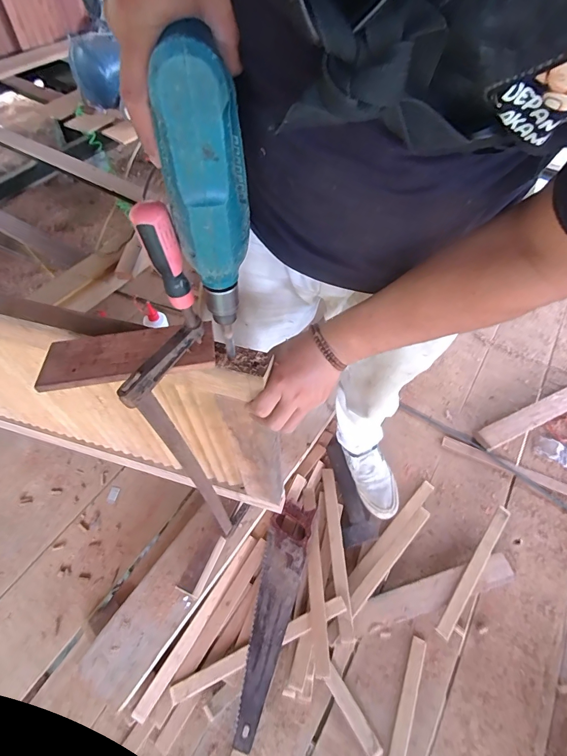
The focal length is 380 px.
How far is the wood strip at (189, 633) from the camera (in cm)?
83.2
